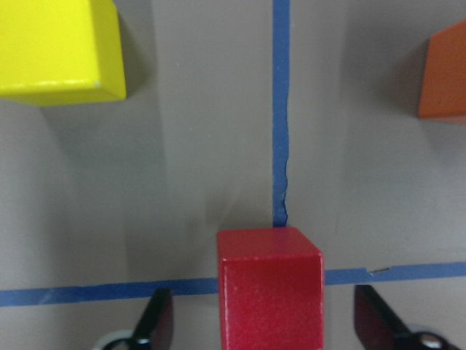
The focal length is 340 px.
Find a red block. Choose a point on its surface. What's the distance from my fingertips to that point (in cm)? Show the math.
Where the fingertips would meet: pixel (261, 297), depth ≈ 16.0 cm
Red block: pixel (269, 288), depth ≈ 15.8 cm
Ahead = object depth − fingertip depth = 15.8 − 16.0 = -0.2 cm
Right of the fingertips ≈ 0.4 cm
Down from the fingertips ≈ -0.5 cm
Total distance = √(ahead² + right² + down²) = √((-0.2)² + 0.4² + (-0.5)²) = 0.7 cm
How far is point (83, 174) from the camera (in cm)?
19.0
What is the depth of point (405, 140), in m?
0.203
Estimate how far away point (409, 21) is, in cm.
19.5
